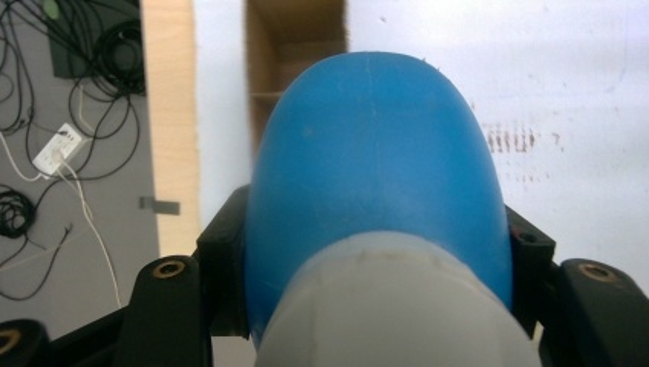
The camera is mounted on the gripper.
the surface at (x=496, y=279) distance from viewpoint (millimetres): 74
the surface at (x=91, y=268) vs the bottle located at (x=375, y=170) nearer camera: bottle located at (x=375, y=170)
